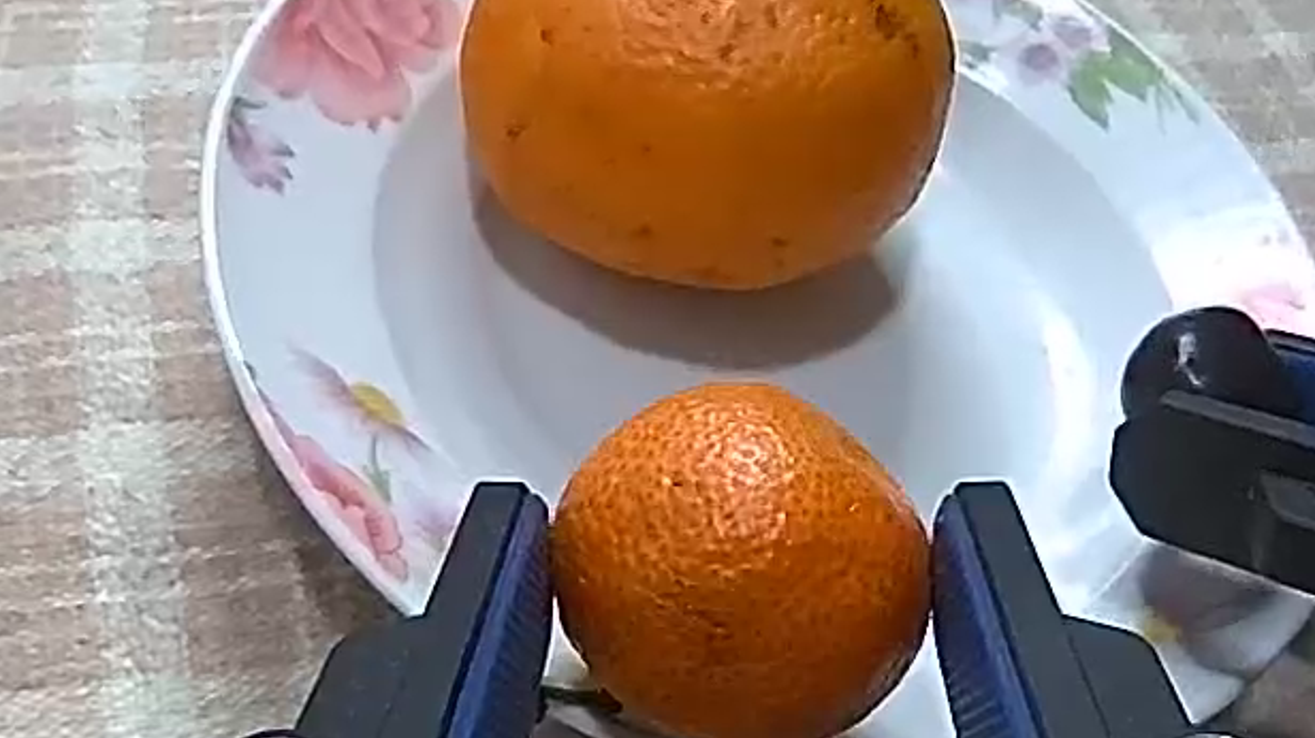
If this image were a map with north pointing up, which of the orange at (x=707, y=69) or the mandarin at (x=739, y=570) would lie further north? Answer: the orange
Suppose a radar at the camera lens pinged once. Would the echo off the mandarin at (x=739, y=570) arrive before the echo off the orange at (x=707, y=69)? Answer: yes
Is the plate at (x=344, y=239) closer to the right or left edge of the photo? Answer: left
